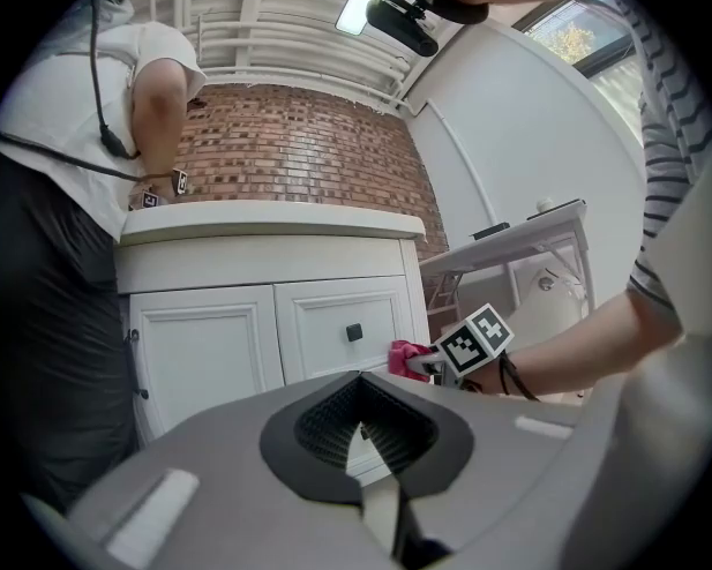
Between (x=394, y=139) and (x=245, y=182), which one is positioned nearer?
(x=245, y=182)

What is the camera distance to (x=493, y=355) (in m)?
0.174

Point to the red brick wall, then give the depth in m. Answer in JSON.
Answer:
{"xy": [294, 152], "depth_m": 0.892}

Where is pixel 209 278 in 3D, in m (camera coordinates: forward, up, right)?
(0.255, 0.011, -0.261)

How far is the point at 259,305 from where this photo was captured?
283 mm

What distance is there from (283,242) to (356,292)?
0.584ft

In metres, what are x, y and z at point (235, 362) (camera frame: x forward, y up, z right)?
(0.249, -0.135, -0.206)

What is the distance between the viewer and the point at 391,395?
7.6 cm

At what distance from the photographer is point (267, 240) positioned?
309mm

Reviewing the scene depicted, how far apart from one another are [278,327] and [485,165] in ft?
5.269

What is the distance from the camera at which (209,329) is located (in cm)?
24.2

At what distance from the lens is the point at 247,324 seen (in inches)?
10.59

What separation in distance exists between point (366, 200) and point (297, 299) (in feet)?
3.104

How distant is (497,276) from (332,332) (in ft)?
3.756

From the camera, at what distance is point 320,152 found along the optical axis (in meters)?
0.967

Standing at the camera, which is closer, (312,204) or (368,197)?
(312,204)

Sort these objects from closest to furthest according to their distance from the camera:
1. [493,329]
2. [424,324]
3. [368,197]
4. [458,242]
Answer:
[493,329]
[424,324]
[368,197]
[458,242]

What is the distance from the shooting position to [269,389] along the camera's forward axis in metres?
0.258
